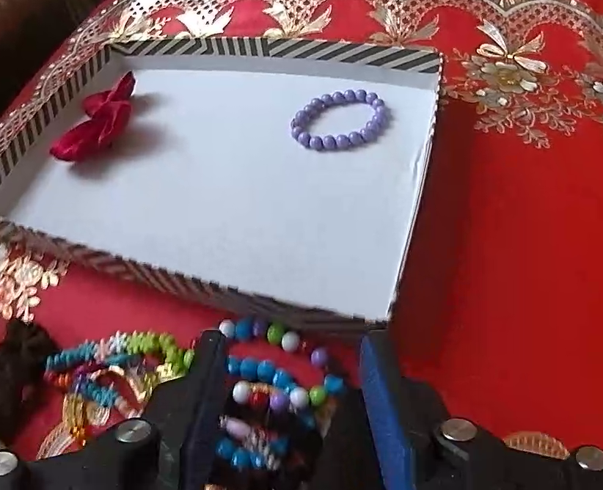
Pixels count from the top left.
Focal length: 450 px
the spot at pixel (x=291, y=473) depth (from camera)	183mm
the spot at pixel (x=57, y=221) observed depth	312mm
the spot at pixel (x=222, y=327) distance from lens	237mm
the spot at pixel (x=127, y=317) depth from viewpoint	258mm
farther one between the spot at pixel (x=309, y=401) and the spot at pixel (x=576, y=259)	the spot at pixel (x=576, y=259)
measured distance the spot at pixel (x=576, y=259) to the spot at pixel (x=222, y=327)	212mm
depth of the spot at pixel (x=294, y=201)	290mm
